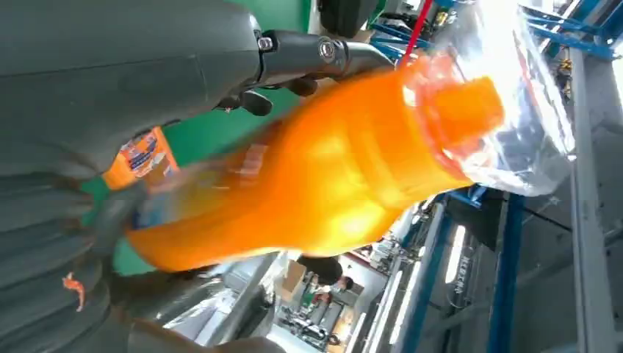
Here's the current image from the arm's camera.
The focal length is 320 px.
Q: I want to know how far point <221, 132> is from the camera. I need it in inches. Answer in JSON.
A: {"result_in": 23.5}
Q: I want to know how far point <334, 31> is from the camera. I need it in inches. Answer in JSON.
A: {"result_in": 31.9}
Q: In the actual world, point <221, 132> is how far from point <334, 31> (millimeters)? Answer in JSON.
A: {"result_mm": 426}
